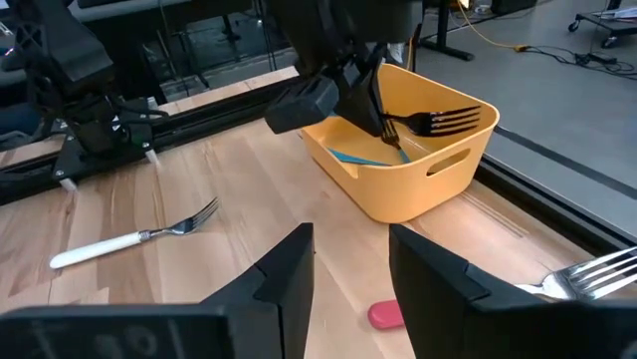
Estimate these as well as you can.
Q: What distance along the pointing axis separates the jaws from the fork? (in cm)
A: Approximately 24.5 cm
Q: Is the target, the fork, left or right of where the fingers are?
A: Right
